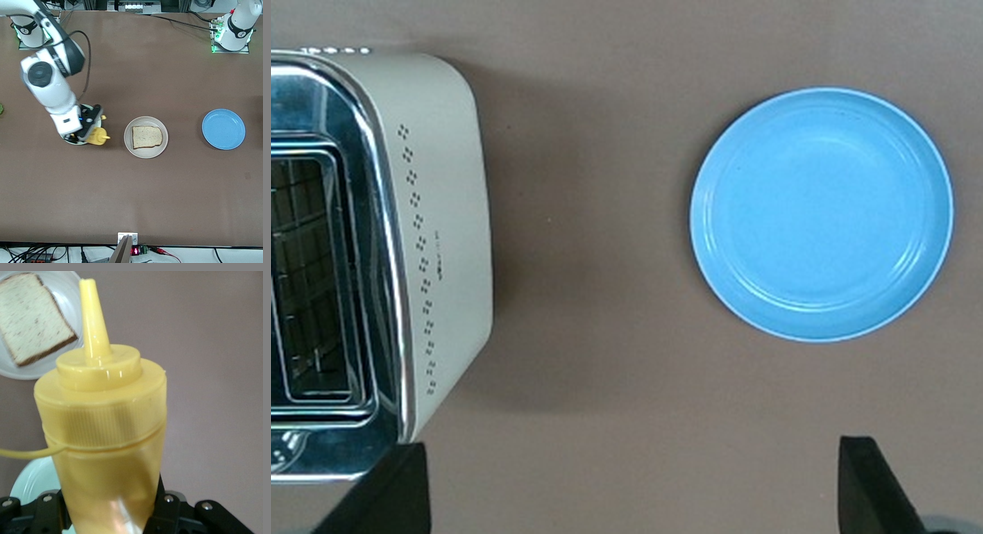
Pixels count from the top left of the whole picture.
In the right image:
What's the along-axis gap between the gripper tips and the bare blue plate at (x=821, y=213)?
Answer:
About 14.9 inches along the axis.
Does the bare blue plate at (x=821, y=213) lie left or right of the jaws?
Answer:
Right, that's it.
